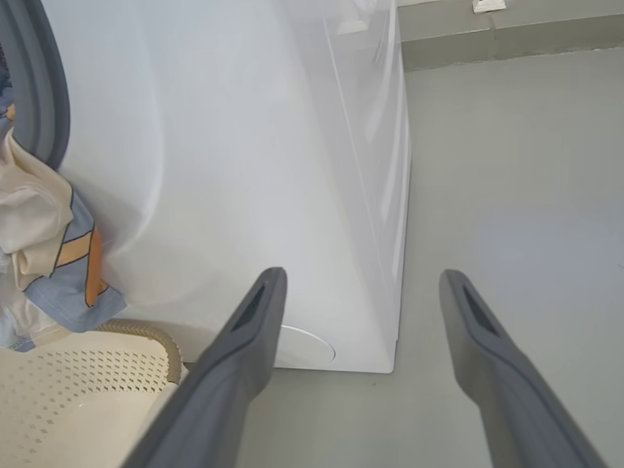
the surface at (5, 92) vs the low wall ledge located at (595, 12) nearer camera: the surface at (5, 92)
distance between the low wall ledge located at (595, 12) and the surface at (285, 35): 33.7 inches
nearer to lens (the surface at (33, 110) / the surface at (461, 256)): the surface at (33, 110)
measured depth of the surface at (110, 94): 8.9 inches
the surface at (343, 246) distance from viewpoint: 10.1 inches
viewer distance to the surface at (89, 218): 12.4 inches
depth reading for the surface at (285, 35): 6.3 inches
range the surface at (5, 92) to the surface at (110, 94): 6.0 inches
